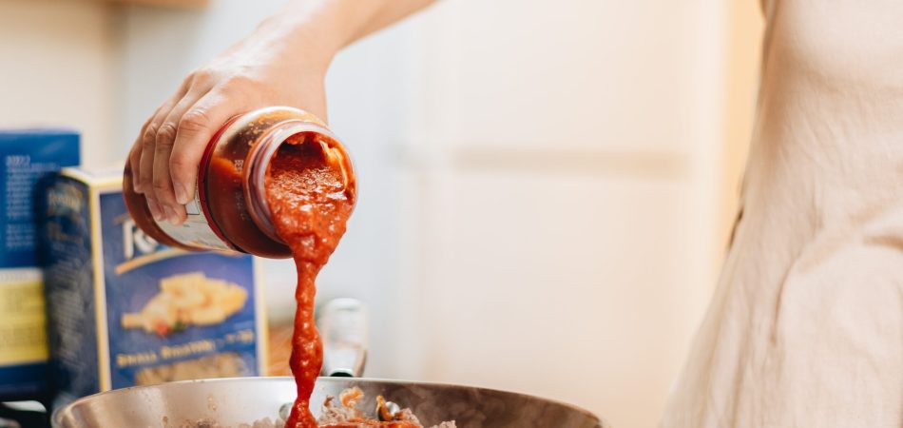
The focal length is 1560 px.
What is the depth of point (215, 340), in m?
1.260
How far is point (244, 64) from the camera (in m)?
1.046
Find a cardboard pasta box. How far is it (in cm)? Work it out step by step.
Position in the image: (139, 298)
Opposite edges: (44, 233), (260, 374)
Size in pixels = √((260 - 44)² + (374 - 233)²) = 258 px
Physical size ≈ 20.5 cm
Depth = focal length · physical size / size in pixels = 1560 · 20.5 / 258 = 124.0 cm
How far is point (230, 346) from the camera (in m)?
1.266
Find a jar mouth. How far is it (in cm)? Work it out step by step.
Position in the image: (267, 155)
Opposite edges: (248, 209), (328, 129)
Size in pixels = √((328 - 248)² + (209 - 129)²) = 113 px
Physical size ≈ 6.8 cm
Depth = focal length · physical size / size in pixels = 1560 · 6.8 / 113 = 93.9 cm
